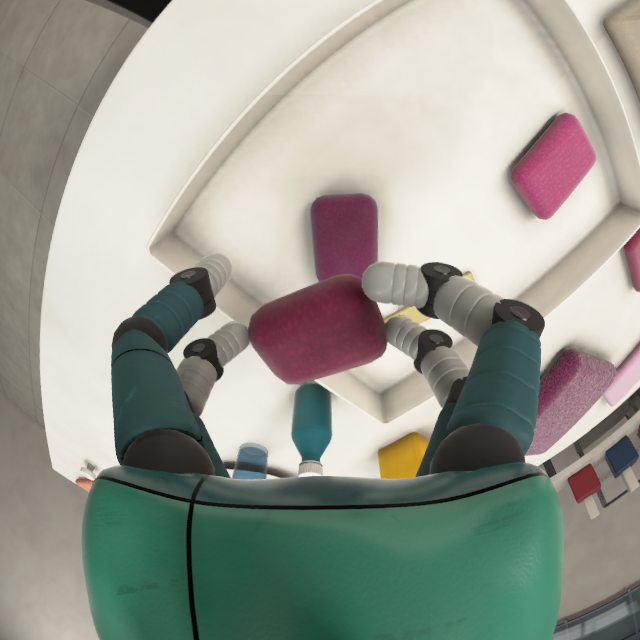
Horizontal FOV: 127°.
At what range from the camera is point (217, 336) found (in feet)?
0.43

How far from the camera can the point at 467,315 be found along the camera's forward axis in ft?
0.27

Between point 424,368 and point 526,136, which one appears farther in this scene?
point 526,136

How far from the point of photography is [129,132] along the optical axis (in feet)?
0.66

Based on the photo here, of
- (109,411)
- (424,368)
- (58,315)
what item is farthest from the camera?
(109,411)

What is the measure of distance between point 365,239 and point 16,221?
6.368ft

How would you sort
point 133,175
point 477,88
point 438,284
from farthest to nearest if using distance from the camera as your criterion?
point 133,175, point 477,88, point 438,284

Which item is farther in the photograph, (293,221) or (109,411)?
(109,411)

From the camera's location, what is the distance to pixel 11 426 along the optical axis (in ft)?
5.98

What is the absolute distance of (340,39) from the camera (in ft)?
0.47

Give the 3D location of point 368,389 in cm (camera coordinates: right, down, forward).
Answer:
(6.5, 9.3, 37.5)

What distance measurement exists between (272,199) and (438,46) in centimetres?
21.9

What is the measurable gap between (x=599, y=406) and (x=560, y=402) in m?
0.35

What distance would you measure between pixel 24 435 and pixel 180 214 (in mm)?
4059

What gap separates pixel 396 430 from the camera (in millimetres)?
457

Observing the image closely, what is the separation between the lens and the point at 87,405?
1.498ft

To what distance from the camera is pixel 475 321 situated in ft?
0.26

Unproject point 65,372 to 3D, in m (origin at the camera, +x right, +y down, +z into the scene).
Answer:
(-0.498, 0.103, 0.402)

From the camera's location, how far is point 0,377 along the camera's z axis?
5.689ft

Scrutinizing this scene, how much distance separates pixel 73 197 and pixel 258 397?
0.37 m

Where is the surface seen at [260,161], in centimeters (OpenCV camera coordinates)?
(-5.3, -14.2, 22.8)

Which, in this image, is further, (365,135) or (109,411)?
(109,411)

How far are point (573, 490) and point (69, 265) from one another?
2.66 metres
